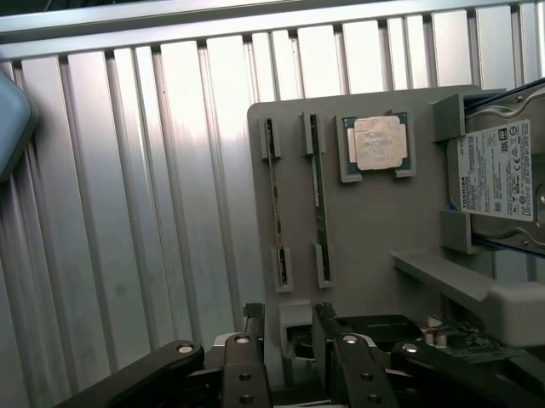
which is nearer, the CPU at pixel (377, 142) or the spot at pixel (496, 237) spot at pixel (496, 237)
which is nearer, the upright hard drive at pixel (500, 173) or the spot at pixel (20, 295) upright hard drive at pixel (500, 173)
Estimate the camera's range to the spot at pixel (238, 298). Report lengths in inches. 12.1
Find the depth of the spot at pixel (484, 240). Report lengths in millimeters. 254
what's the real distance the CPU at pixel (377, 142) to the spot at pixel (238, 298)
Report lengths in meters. 0.184
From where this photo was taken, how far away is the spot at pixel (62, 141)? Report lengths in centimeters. 29.4
